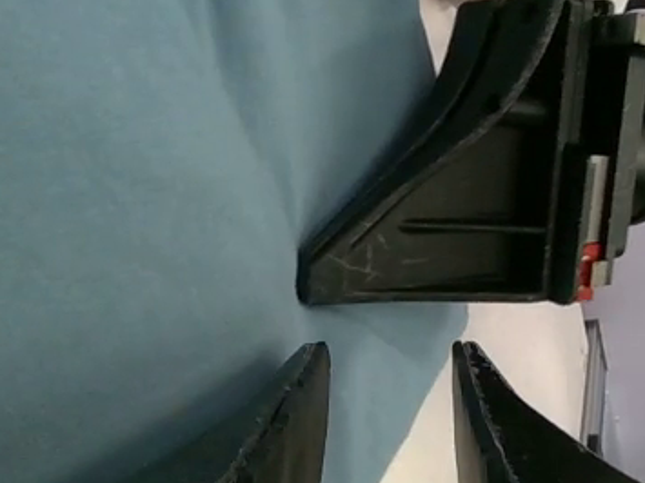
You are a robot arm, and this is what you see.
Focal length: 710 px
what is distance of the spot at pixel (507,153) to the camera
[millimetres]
Maybe 223 millimetres.
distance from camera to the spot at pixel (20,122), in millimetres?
Estimated at 130 millimetres.
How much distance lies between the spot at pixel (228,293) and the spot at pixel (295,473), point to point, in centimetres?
Just about 7.5 centimetres.
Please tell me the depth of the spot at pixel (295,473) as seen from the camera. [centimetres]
About 10.7 centimetres.
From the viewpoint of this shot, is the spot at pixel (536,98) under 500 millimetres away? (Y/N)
Y
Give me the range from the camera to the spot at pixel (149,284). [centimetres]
15.4 centimetres from the camera.
